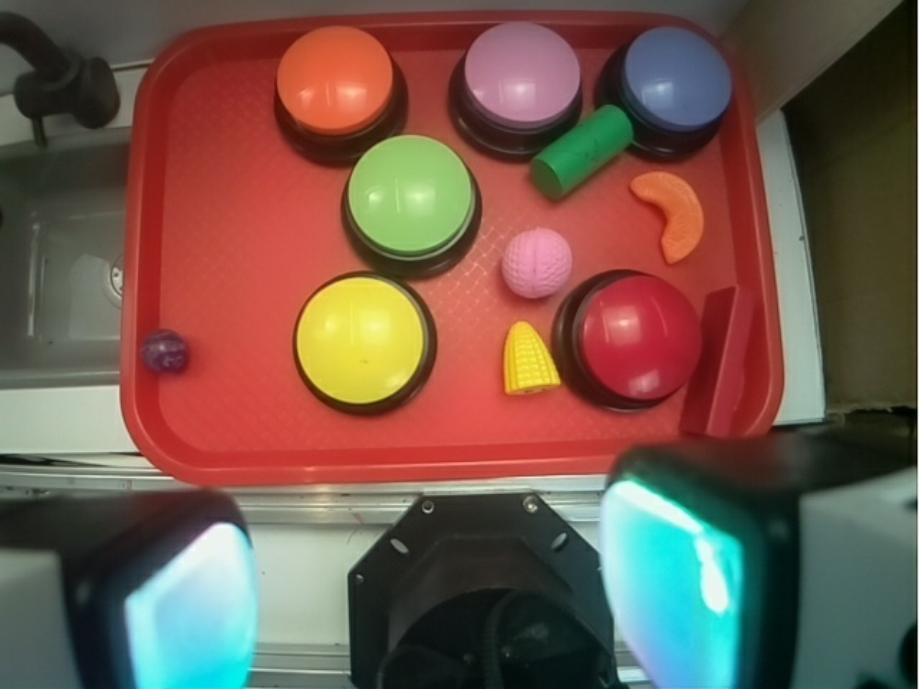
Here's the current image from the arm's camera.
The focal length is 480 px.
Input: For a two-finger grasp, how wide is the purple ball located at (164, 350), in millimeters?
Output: Something like 27 mm.
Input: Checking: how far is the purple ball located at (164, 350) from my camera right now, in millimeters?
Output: Roughly 273 mm.
